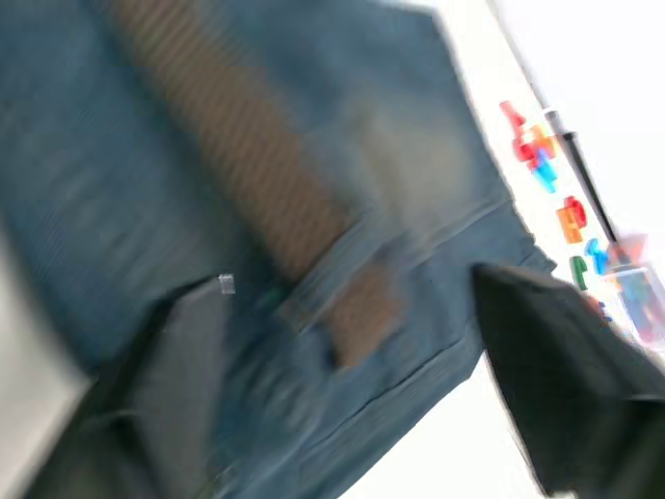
Input: how far away is pixel (455, 323) from the camera in this shot
Output: roughly 259 mm
Input: the depth at pixel (361, 63)?
Output: roughly 263 mm
Input: Let me know the depth of pixel (478, 311).
Output: roughly 100 mm
Input: Distance to pixel (495, 52) exceeds distance to pixel (122, 128) by how much?
Output: roughly 301 mm
Input: Estimate, in the real 3D scene, the distance from pixel (455, 323) to pixel (478, 311).
Output: roughly 169 mm
Input: what's the real distance pixel (361, 63) to pixel (641, 230)
Output: roughly 498 mm
Input: Out of pixel (641, 230) and pixel (90, 188), which is closer in?
Output: pixel (90, 188)
